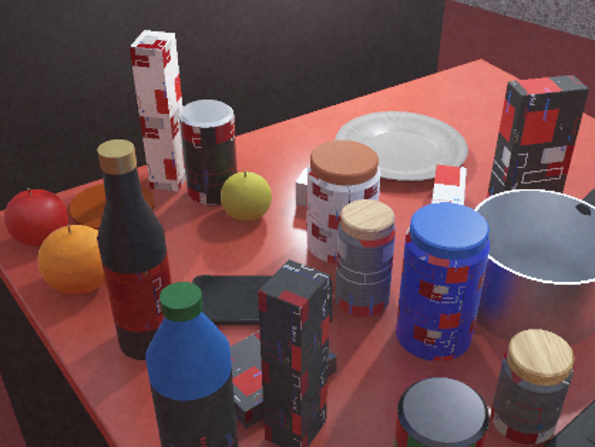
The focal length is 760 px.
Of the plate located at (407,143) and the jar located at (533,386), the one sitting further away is the plate.
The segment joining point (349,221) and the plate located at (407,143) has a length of 0.39 meters.
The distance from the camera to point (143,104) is 0.97 meters.
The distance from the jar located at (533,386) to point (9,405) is 1.48 meters.
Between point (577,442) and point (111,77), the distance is 0.80 meters.
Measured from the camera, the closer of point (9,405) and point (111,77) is point (111,77).
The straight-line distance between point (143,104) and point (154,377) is 0.46 meters.
